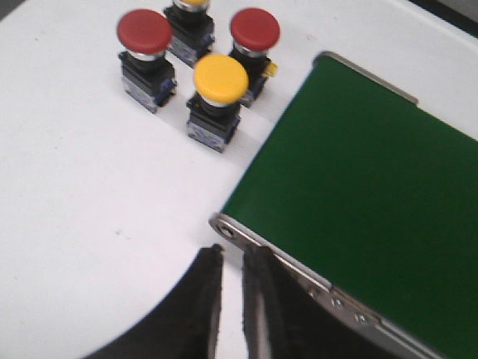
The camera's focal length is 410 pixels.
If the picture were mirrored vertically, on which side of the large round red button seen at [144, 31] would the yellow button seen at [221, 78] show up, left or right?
Right.
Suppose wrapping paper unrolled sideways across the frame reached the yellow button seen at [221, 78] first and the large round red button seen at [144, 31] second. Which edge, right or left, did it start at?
Right.
